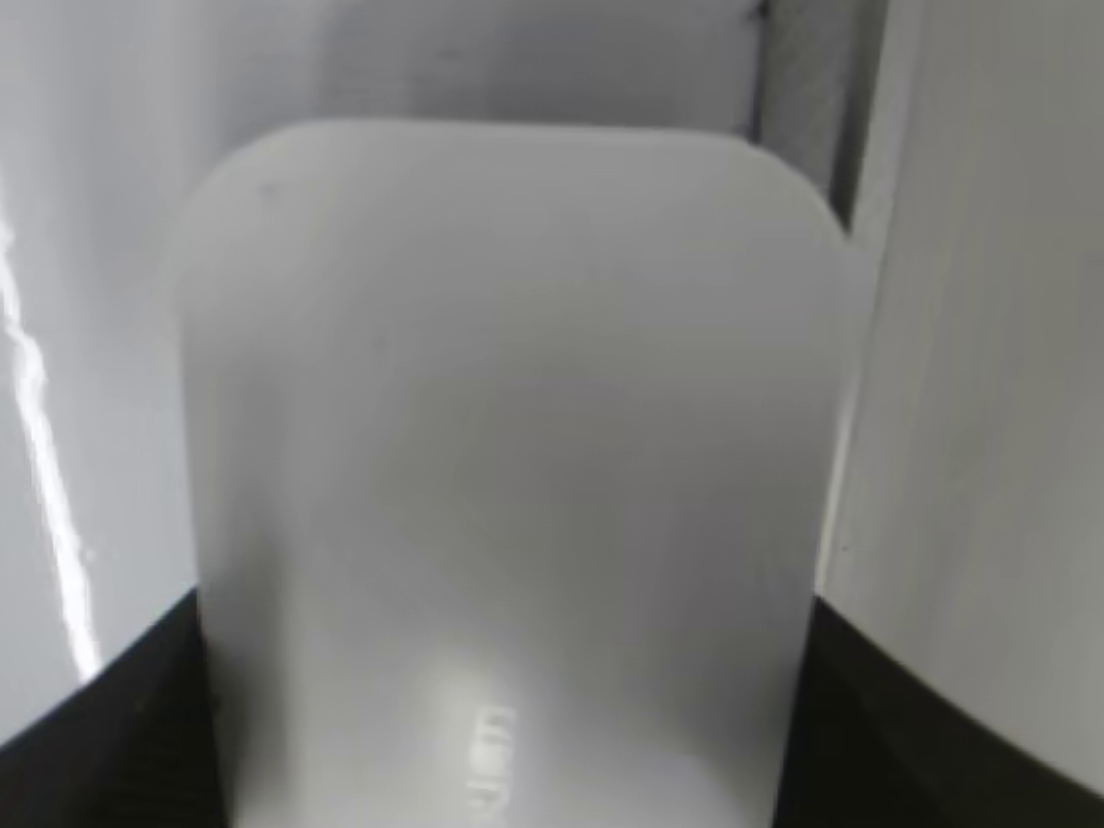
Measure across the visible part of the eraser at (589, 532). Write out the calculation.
Real span ≈ 6.2 cm
Endpoints: (195, 532), (819, 532)
Apparent span = 819 - 195 = 624 px
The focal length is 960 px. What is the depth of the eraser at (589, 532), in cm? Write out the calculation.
Depth = focal length · real span / apparent span = 960 · 6.2 / 624 = 9.5 cm
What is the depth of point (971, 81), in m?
0.123
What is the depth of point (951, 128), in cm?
12.5
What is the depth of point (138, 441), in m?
0.152
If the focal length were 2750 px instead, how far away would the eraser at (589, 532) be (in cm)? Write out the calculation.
Depth = focal length · real span / apparent span = 2750 · 6.2 / 624 = 27.3 cm
